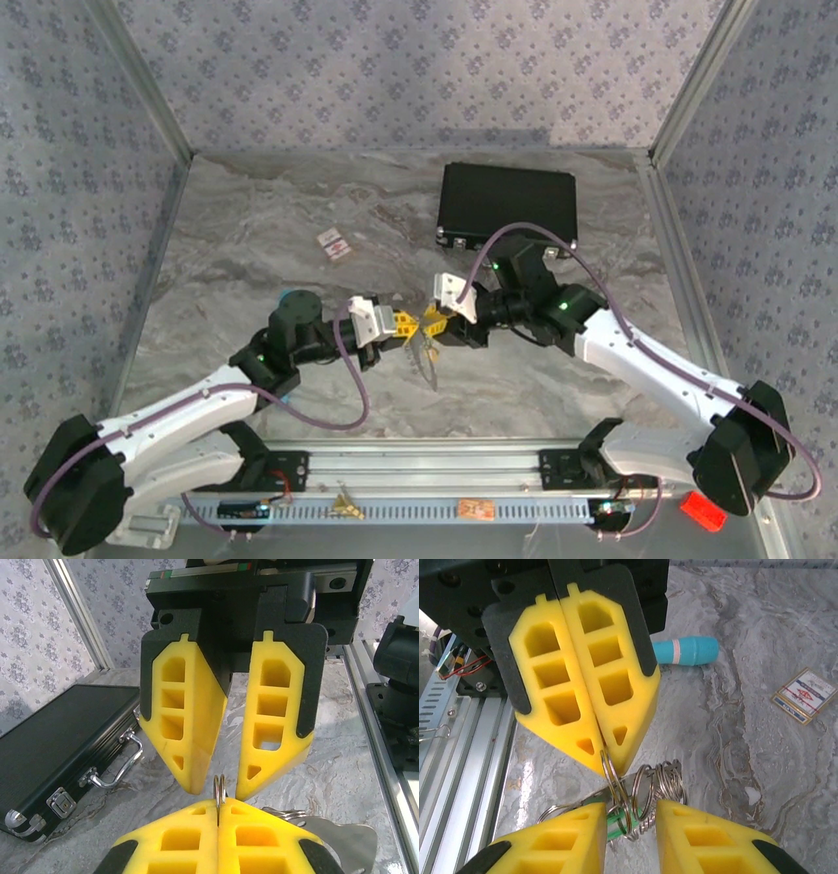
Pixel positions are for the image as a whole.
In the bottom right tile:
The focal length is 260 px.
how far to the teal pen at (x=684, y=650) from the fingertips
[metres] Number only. 0.325
